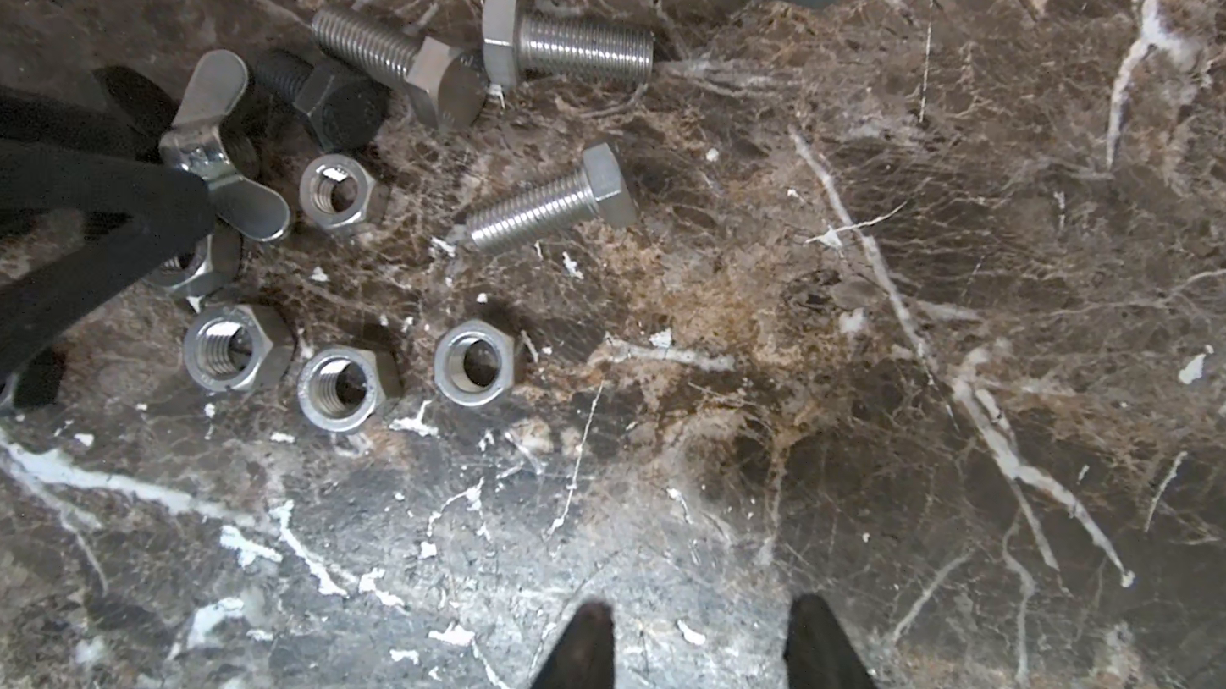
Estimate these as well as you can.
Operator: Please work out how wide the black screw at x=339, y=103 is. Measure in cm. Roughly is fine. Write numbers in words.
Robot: Two centimetres
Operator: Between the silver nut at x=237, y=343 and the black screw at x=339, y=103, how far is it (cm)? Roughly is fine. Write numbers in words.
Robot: Eight centimetres
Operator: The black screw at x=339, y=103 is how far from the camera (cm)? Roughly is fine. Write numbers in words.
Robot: Seventeen centimetres
